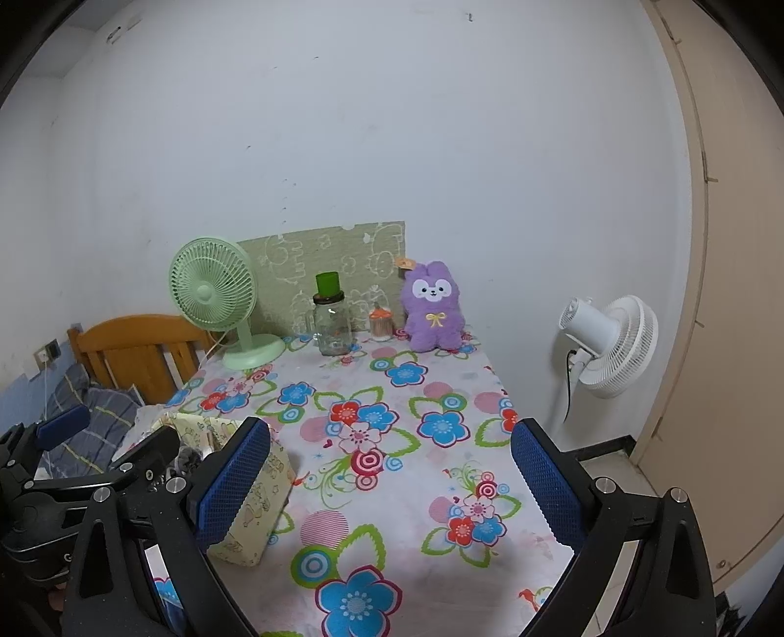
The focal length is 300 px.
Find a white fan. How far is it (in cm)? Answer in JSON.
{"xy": [616, 339], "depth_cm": 59.7}
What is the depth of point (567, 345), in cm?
83.2
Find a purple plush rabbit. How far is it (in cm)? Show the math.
Position in the image: (428, 297)
Edge pixels: (406, 310), (458, 303)
Size in the image = sqrt((458 - 406)^2 + (310 - 303)^2) = 52 px
Real size: about 12.2 cm
Distance from the camera = focal length * real size / size in the image = 300 * 12.2 / 52 = 70.4 cm
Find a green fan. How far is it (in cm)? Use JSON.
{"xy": [210, 275], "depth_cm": 52.4}
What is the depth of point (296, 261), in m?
0.74
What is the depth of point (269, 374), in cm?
62.8
